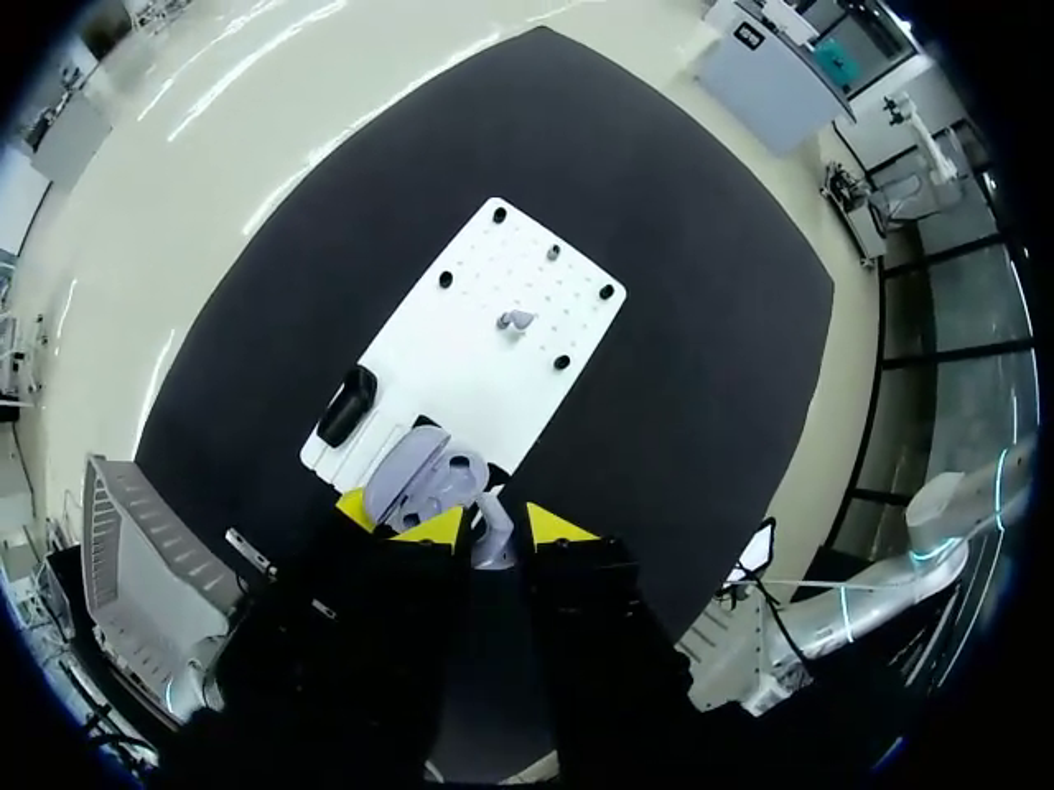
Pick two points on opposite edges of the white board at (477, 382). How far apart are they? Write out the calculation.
Actual size: about 15.7 cm
Edge pixels: (387, 321), (542, 427)
Size in pixels = sqrt((542 - 387)^2 + (427 - 321)^2) = 188 px
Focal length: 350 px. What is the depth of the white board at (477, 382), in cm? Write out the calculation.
Distance from the camera = focal length * actual size / size in pixels = 350 * 15.7 / 188 = 29.2 cm
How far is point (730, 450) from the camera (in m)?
0.327
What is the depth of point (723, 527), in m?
0.321
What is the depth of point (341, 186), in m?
0.281
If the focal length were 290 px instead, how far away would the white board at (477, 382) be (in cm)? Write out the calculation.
Distance from the camera = focal length * actual size / size in pixels = 290 * 15.7 / 188 = 24.2 cm
